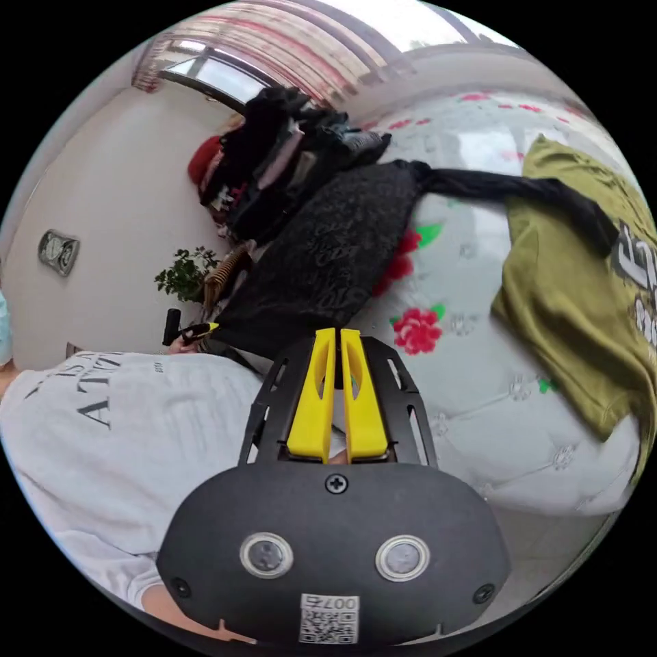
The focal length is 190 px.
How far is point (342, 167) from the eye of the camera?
54.3 centimetres

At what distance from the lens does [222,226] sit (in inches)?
55.46

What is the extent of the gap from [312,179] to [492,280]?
0.767 meters

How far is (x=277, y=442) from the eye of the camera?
0.060 metres

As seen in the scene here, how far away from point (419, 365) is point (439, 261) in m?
0.197

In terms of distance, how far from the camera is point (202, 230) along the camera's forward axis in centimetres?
135.0

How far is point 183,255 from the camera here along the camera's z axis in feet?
3.532

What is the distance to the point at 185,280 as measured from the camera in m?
1.015

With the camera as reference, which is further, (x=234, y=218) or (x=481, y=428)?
(x=234, y=218)

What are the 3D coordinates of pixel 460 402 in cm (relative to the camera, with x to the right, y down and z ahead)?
(18.0, 9.3, 21.5)

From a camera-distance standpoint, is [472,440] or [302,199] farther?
[302,199]

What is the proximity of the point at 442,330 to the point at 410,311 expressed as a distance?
68 millimetres

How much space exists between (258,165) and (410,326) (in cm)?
83.5

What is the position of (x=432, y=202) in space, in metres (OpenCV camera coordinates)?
(0.250, -0.317, 0.360)

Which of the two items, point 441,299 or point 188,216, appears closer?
point 441,299

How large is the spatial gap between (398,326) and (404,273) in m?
0.112

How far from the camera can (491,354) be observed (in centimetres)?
20.9

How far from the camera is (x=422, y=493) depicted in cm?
3.9

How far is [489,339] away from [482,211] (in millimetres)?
277

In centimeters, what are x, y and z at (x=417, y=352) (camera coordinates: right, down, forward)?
(14.1, 3.1, 28.3)

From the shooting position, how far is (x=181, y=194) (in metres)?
1.117

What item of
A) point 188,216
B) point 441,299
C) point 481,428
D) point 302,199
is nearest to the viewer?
point 481,428

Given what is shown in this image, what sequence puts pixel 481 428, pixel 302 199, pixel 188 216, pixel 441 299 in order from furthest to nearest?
pixel 188 216
pixel 302 199
pixel 441 299
pixel 481 428
